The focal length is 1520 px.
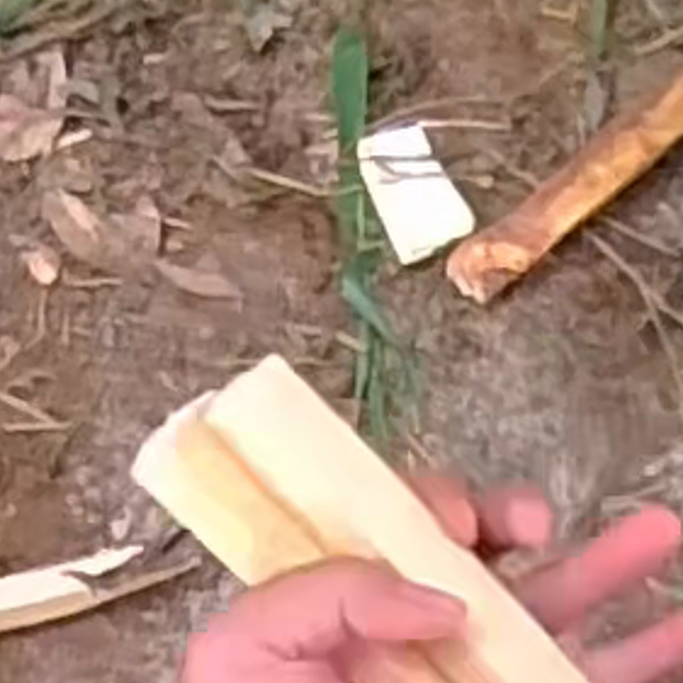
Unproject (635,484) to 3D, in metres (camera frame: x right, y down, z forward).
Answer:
(0.137, 0.067, 0.702)

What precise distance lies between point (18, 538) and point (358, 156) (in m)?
0.250

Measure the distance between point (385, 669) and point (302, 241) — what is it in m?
0.379

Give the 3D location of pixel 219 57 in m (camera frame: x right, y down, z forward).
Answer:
(-0.067, -0.157, 0.844)

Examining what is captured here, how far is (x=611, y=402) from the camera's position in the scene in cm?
71.4

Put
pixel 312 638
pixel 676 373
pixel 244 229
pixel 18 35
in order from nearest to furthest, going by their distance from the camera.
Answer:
pixel 312 638 < pixel 676 373 < pixel 244 229 < pixel 18 35

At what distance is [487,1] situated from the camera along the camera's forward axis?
787mm

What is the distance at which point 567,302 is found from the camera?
2.421 ft

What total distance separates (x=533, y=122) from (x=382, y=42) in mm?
92

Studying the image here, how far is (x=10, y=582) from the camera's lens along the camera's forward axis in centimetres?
70.8

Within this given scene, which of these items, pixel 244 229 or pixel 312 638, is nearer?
pixel 312 638

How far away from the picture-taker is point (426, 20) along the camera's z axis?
79.2 centimetres

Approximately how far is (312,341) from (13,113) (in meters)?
0.238

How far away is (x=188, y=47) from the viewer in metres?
0.857

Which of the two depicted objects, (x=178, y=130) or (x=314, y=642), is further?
(x=178, y=130)

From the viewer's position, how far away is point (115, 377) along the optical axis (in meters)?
0.764

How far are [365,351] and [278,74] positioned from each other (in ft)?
0.593

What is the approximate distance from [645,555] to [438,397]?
0.319 m

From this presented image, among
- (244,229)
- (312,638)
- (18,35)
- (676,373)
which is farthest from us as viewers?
(18,35)

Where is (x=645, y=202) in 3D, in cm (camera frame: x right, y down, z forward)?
(15.0, -6.9, 74.5)

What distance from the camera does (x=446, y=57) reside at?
2.561ft

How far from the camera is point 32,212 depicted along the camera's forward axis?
0.831 metres

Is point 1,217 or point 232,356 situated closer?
point 232,356
